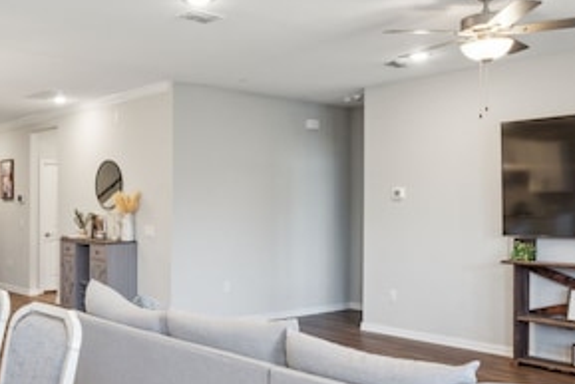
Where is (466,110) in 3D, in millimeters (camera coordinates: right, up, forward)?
(1618, 760, 6582)

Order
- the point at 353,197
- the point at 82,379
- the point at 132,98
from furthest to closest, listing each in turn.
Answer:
the point at 353,197, the point at 132,98, the point at 82,379

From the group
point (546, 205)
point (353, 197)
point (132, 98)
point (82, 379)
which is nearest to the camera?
point (82, 379)

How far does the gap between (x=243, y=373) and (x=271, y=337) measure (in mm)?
189

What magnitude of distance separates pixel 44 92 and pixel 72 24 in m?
2.72

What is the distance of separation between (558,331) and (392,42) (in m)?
2.79

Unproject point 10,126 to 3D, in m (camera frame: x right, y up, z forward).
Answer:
(-4.07, 0.98, 9.03)

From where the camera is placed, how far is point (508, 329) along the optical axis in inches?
248

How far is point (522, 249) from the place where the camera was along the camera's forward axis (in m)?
6.07

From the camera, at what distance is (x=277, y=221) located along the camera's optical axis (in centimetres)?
773

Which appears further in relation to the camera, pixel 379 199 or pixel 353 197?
pixel 353 197

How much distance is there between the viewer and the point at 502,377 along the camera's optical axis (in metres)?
5.49

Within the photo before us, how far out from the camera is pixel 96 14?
429 centimetres

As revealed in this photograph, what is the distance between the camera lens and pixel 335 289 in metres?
8.54

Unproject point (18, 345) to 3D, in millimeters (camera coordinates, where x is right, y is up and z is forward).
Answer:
(-883, -507, 2004)

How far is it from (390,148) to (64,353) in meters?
5.60

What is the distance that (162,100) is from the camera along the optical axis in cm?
677

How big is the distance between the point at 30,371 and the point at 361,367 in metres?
1.16

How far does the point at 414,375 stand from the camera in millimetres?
2285

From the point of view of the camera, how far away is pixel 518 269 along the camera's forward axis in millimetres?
6030

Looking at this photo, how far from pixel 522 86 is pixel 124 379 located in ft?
14.9

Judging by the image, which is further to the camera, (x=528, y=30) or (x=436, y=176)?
(x=436, y=176)
